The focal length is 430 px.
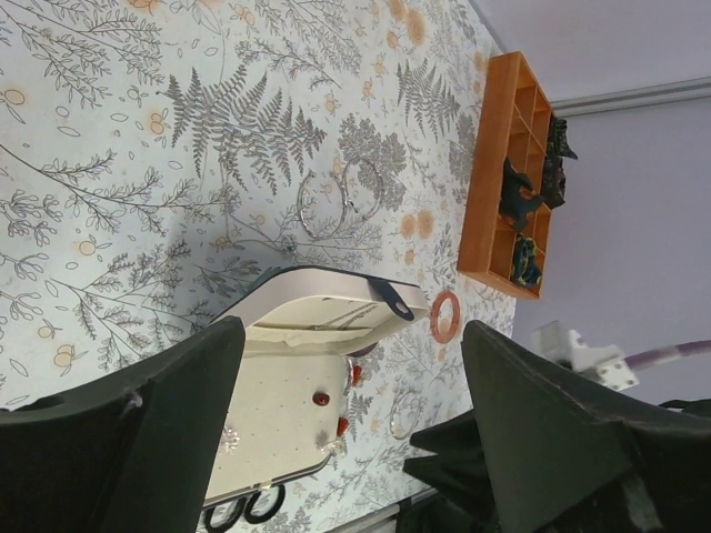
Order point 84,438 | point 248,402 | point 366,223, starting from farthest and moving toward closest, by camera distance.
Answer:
point 366,223
point 248,402
point 84,438

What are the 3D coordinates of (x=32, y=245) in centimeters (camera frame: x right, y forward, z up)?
(-18.6, 24.4, 1.5)

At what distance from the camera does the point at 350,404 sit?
47.7 centimetres

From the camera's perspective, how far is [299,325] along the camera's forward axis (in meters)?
0.336

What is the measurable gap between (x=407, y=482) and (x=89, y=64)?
0.571 metres

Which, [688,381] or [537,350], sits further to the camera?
[688,381]

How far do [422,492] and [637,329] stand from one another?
0.485 m

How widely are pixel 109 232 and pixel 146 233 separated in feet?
0.076

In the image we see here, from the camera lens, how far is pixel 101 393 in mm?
80

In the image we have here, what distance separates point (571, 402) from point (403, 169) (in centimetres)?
46.7

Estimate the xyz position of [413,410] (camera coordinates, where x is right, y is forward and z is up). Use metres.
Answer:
(0.075, 0.580, -0.185)

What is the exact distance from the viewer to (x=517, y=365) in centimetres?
10.0

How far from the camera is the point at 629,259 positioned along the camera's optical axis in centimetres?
79.4

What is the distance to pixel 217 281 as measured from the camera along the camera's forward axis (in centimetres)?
33.8

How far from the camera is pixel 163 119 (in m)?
0.296

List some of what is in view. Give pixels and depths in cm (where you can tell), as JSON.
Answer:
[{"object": "case", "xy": [353, 334], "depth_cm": 39.5}, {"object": "pinkish ring", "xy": [446, 317]}]

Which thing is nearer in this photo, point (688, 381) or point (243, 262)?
point (243, 262)

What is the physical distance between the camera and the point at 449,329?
63.9 cm
